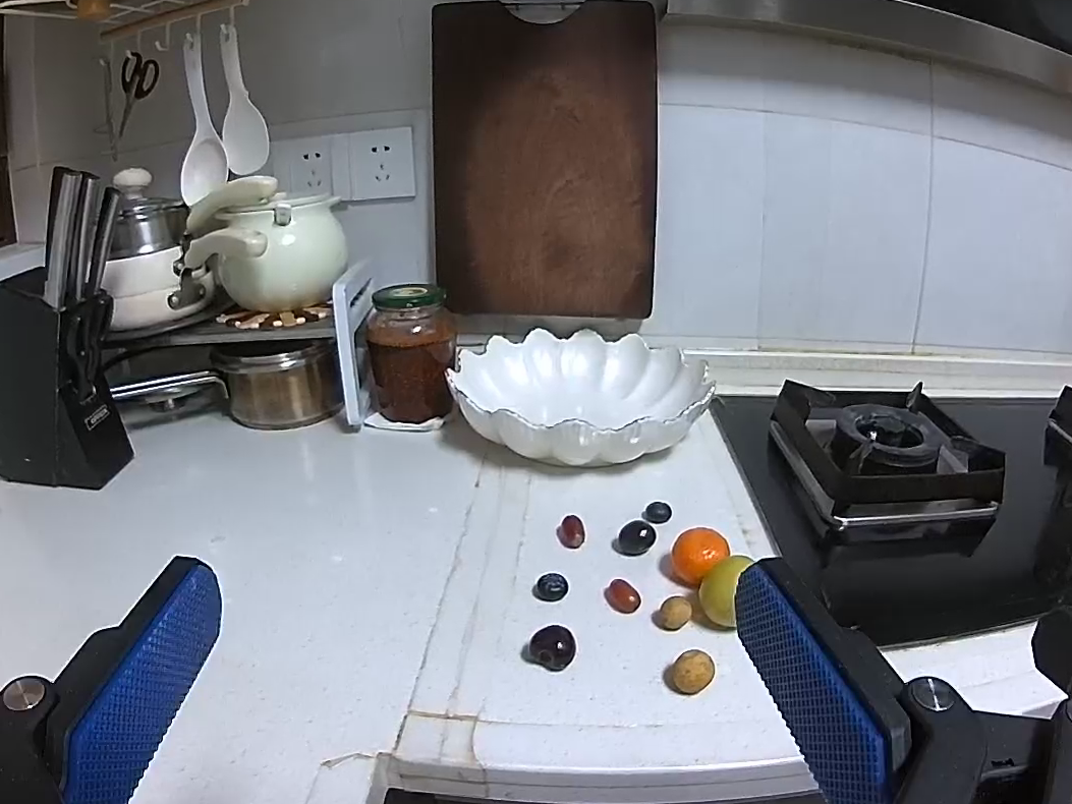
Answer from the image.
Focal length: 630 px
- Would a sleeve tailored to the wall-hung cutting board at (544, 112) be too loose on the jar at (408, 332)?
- yes
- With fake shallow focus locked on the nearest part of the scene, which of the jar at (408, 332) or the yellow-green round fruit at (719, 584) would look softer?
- the jar
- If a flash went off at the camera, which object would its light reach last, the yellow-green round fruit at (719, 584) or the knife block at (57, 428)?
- the knife block
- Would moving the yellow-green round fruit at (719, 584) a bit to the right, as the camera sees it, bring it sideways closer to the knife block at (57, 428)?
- no
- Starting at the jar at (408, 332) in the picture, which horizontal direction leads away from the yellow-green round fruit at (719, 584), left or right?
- left
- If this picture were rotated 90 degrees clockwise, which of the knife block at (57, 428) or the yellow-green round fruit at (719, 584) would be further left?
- the yellow-green round fruit
